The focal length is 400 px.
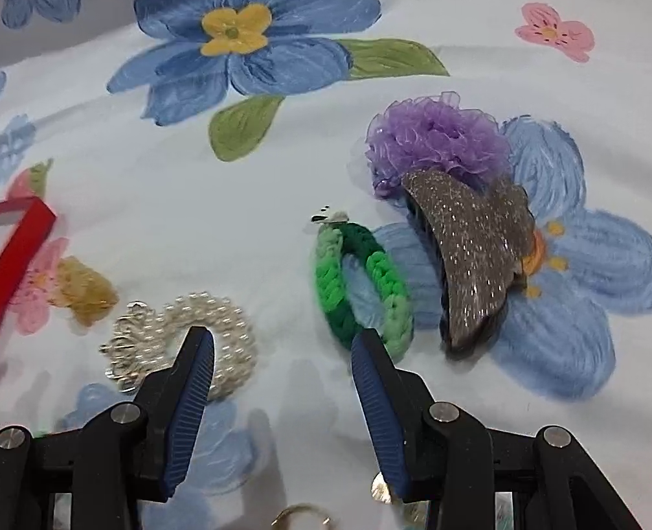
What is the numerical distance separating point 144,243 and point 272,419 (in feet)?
0.463

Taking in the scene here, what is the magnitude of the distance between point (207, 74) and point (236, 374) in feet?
0.899

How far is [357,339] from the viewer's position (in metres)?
0.118

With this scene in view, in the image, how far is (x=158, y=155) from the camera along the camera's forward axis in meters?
0.274

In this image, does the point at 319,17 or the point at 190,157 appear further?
the point at 319,17

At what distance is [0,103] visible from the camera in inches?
14.72

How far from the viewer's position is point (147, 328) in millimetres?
193

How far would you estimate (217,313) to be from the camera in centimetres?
18.9

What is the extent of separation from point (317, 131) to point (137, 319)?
165 millimetres

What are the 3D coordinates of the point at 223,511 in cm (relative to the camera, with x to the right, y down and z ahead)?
(-4.0, 10.6, 14.3)

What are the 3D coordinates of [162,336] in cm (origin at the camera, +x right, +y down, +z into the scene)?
(-8.3, 3.8, 19.1)

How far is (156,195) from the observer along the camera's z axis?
253 millimetres

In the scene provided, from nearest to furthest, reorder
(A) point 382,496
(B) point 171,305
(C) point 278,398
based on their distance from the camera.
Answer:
(A) point 382,496 < (C) point 278,398 < (B) point 171,305

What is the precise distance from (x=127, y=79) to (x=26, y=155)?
0.487ft

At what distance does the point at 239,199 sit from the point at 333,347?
0.372 ft

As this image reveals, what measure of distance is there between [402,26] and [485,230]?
0.242m

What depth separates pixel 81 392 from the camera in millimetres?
184

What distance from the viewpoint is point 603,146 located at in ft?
0.676

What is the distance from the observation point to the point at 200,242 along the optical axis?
22.5 centimetres

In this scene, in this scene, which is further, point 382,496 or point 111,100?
point 111,100

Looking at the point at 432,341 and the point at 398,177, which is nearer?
the point at 432,341

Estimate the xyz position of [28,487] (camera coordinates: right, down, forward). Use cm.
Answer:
(-5.3, 4.4, 5.0)

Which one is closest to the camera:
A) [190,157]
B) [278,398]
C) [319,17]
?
[278,398]
